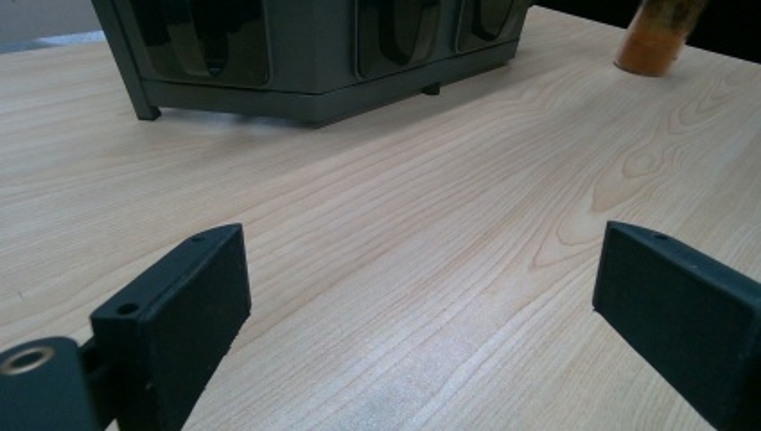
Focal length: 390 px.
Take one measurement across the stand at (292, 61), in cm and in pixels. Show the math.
Physical size ≈ 37.0 cm
Edges: (115, 61), (508, 61)
Size in the image = 508 - 115 = 393 px
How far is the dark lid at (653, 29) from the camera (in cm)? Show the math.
Physical size ≈ 5.6 cm
Edges: (634, 20), (682, 44)
Size in the image = sqrt((682 - 634)^2 + (44 - 20)^2) = 54 px
Distance = focal length * physical size / size in the image = 390 * 5.6 / 54 = 40.4 cm
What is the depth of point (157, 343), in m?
0.061
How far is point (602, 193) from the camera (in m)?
0.262
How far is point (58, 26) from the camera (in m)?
1.229
